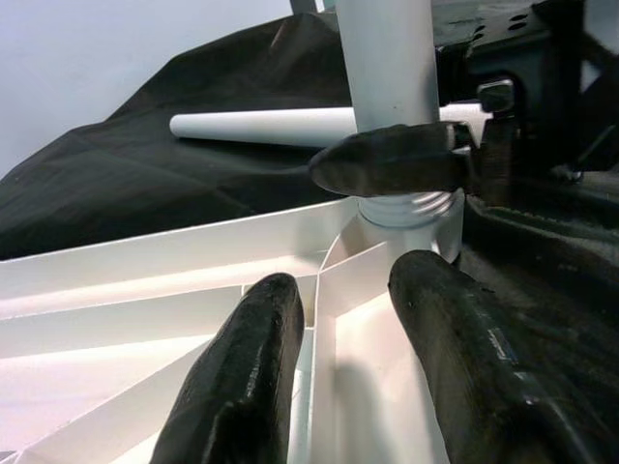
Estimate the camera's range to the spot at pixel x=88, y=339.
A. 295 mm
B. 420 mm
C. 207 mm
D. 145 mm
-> C
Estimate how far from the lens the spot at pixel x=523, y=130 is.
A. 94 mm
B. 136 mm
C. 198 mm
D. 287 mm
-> B
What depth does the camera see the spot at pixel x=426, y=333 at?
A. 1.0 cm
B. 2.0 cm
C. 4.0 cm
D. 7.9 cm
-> D
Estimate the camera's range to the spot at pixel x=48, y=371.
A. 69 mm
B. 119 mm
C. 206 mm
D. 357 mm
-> C
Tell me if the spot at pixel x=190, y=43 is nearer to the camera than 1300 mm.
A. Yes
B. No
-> A
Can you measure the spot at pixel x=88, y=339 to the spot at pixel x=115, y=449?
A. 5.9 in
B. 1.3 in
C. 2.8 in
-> C
